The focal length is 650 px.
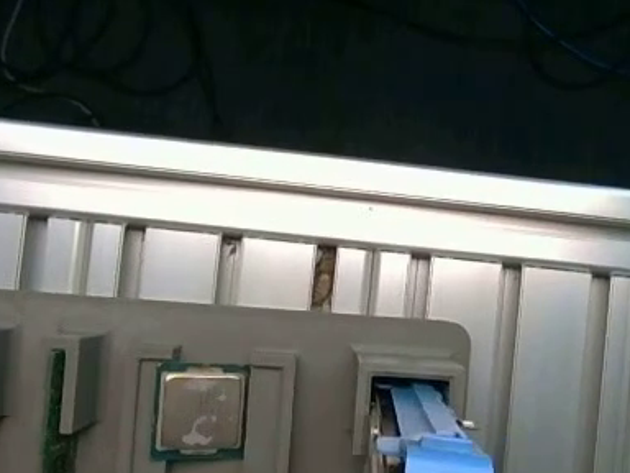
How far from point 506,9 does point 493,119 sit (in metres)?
0.20

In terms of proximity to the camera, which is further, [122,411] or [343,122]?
[343,122]

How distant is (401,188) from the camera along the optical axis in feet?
0.90

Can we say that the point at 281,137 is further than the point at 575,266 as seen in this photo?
Yes

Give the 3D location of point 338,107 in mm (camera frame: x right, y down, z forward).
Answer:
(43, -220, 1128)

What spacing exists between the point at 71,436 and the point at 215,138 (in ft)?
2.99

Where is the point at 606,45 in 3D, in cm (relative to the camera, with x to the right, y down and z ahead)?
(52.1, -34.4, 112.0)

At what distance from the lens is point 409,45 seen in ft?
3.71

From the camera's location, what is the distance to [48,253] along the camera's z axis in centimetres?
28.2

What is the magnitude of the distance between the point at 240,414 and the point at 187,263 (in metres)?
0.07

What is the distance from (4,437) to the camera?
26.6cm

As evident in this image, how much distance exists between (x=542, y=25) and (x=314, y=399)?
1.05 meters

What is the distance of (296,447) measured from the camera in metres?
0.26

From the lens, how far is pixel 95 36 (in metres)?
1.16

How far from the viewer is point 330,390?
261 millimetres

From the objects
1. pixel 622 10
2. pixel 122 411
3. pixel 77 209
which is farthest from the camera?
pixel 622 10

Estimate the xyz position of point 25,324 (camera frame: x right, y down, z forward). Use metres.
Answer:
(-0.113, 0.035, 0.269)

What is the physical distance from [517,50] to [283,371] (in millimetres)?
1019

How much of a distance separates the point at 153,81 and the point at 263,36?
0.20 m

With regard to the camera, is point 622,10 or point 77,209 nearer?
point 77,209

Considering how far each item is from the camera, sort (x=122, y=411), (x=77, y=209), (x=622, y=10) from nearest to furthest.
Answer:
(x=122, y=411), (x=77, y=209), (x=622, y=10)

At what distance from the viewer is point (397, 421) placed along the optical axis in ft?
0.59

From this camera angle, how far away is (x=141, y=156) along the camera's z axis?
0.924 feet
